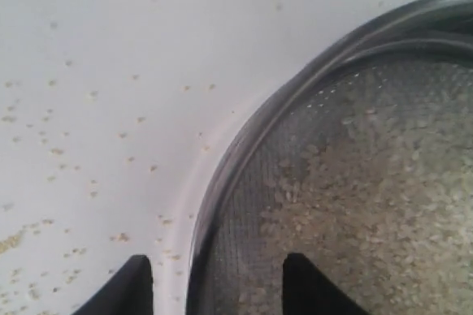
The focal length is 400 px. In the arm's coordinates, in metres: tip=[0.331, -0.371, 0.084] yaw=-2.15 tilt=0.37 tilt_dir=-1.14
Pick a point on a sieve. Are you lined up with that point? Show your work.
Sieve: pixel (403, 65)
Going straight down, the gripper lands at: (194, 250)
Gap right in the picture ≈ 0.084 m
Gap up in the picture ≈ 0.075 m
Picture right, in the arm's axes = (cos(yaw), sin(yaw)) = (cos(-2.15), sin(-2.15)) = (-0.547, -0.837)
Picture up, in the arm's axes = (-sin(yaw), cos(yaw)) = (0.837, -0.547)
Move = gap right * picture right + gap up * picture up = 0.084 * (-0.547, -0.837) + 0.075 * (0.837, -0.547) = (0.017, -0.111) m
Target = tip + move = (0.331, -0.371) + (0.017, -0.111) = (0.348, -0.482) m
Distance to move = sqrt(0.017^2 + (-0.111)^2) = 0.112 m
Lined up (within 0.02 m)? 0.112 >= 0.02, so no
